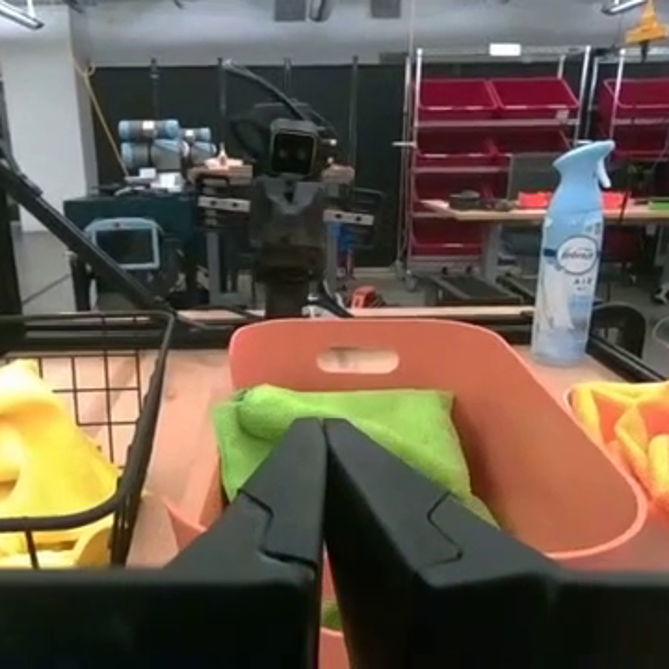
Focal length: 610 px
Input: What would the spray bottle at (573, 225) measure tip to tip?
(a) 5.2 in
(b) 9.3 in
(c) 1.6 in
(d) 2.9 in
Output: (b) 9.3 in
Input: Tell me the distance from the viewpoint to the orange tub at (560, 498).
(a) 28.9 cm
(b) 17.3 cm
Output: (a) 28.9 cm
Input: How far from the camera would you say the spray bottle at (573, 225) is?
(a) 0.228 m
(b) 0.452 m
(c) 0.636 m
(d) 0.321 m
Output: (c) 0.636 m
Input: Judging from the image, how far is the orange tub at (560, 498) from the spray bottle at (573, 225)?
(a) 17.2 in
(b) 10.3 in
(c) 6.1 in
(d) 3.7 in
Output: (a) 17.2 in
